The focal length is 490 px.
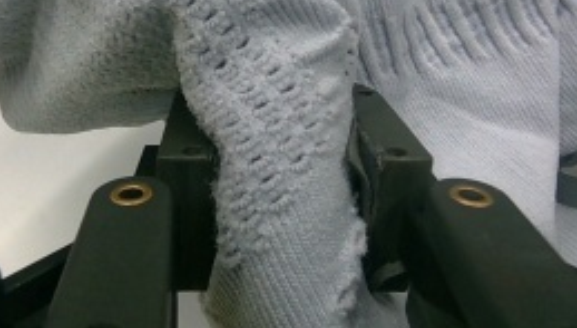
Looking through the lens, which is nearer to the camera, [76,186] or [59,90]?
[59,90]

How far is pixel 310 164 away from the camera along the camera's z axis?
85 millimetres

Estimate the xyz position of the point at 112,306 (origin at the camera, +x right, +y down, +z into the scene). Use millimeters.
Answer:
(-20, 16, 54)

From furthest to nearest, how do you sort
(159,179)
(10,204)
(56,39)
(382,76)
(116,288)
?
(10,204)
(382,76)
(56,39)
(159,179)
(116,288)

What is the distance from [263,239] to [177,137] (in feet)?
0.079

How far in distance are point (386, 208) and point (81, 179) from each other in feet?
0.652

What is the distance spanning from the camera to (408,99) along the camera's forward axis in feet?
0.411

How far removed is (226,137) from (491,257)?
0.145 ft

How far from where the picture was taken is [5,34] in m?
0.105

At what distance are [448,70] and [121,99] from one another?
0.080m

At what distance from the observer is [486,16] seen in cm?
12.4

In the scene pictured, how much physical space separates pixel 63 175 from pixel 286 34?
0.197 m

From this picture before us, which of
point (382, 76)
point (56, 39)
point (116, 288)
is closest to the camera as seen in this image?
point (116, 288)

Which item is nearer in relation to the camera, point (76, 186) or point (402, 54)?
point (402, 54)

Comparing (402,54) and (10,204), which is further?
(10,204)

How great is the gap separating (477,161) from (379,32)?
39mm

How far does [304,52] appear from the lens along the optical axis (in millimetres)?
86

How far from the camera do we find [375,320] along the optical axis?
91 millimetres

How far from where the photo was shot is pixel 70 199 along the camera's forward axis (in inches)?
9.30

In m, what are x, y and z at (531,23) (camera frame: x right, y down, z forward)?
(0.060, -0.035, 0.125)

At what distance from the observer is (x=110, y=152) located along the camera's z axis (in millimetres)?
252

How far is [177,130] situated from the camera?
8.9cm

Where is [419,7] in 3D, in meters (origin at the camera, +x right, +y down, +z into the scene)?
(0.033, -0.040, 0.124)
